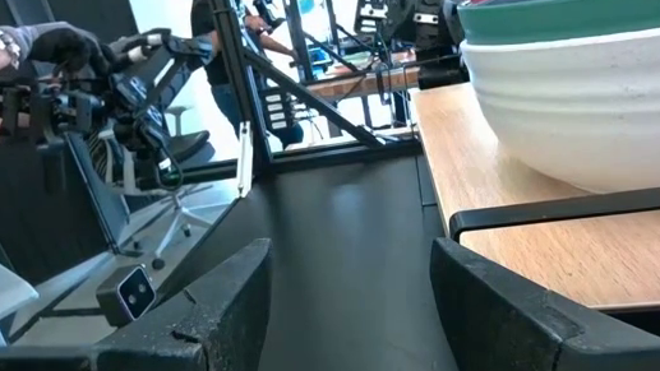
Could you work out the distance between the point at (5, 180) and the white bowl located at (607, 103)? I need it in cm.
They're about 326.7 cm apart.
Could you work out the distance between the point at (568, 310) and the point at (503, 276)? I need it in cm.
They're about 1.5 cm apart.
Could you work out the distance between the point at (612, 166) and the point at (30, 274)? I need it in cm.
They're about 344.4 cm apart.
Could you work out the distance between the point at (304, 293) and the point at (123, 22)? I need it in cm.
They're about 321.5 cm apart.
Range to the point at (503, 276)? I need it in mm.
83 mm or so.
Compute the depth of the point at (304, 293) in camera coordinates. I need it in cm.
43.8 cm from the camera.
